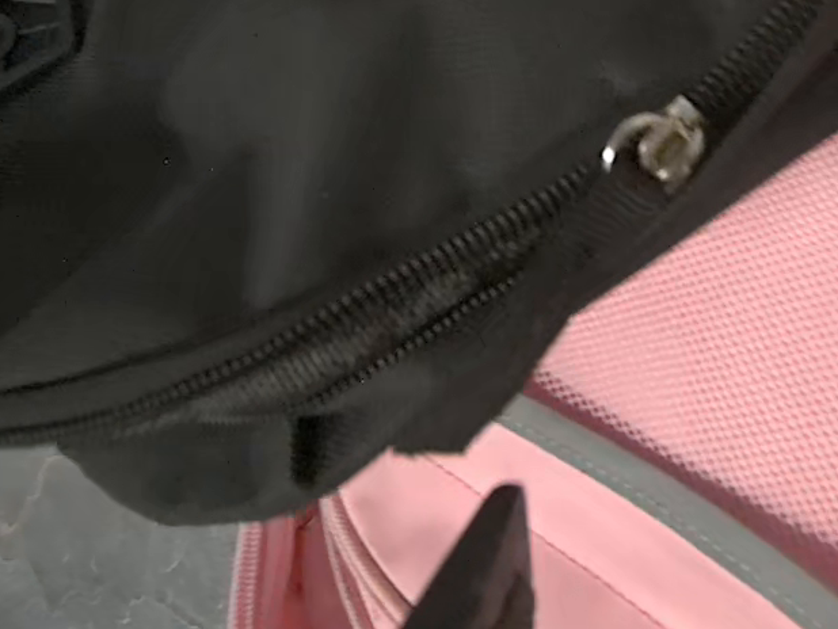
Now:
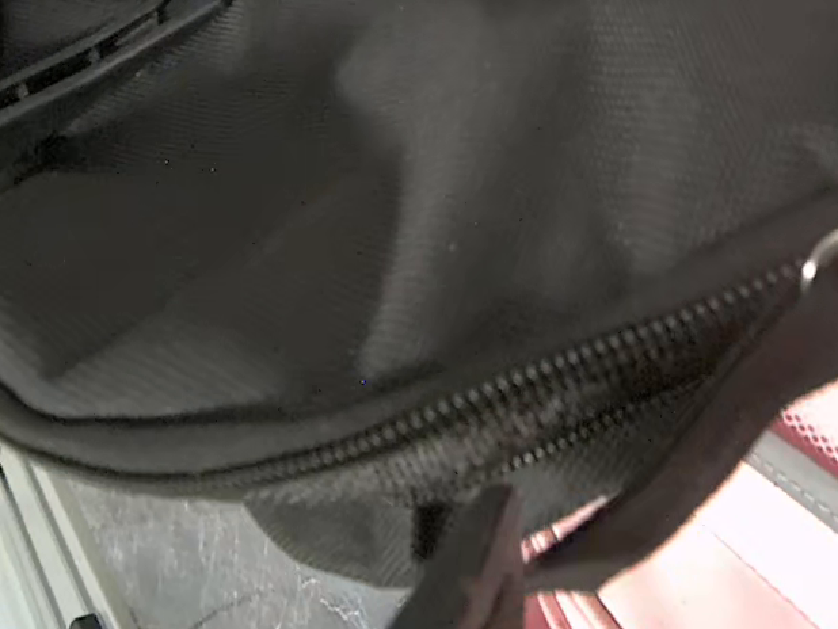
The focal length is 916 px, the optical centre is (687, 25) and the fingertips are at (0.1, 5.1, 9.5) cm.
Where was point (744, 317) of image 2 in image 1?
[564, 199]
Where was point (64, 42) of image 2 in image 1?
out of view
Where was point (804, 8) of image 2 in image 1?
out of view
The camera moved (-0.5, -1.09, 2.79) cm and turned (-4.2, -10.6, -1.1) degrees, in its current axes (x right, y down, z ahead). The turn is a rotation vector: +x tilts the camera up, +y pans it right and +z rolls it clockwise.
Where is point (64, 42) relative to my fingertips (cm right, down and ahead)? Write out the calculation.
Same point in image 1: out of view, so can't triangulate
Depth ≈ 20.1 cm
Right of the camera = (x - centre x) × depth / focal length = (64 - 687) × 20.1 / 916 = -13.7 cm
Down from the camera = (y - centre y) × depth / focal length = (42 - 25) × 20.1 / 916 = 0.4 cm
From the fingertips = (right, down, depth) - fingertips = (-13.7, 0.4, 20.1) - (0.1, 5.1, 9.5) = (-13.8, -4.7, 10.6) cm
Between the fingers? no
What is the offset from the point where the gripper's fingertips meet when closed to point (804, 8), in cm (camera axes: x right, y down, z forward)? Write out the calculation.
Same point in image 1: out of view, so can't triangulate
Depth ≈ 12.6 cm
Right of the camera = (x - centre x) × depth / focal length = (804 - 687) × 12.6 / 916 = 1.6 cm
Down from the camera = (y - centre y) × depth / focal length = (8 - 25) × 12.6 / 916 = -0.2 cm
From the fingertips = (right, down, depth) - fingertips = (1.6, -0.2, 12.6) - (0.1, 5.1, 9.5) = (1.5, -5.3, 3.1) cm
Between the fingers? no
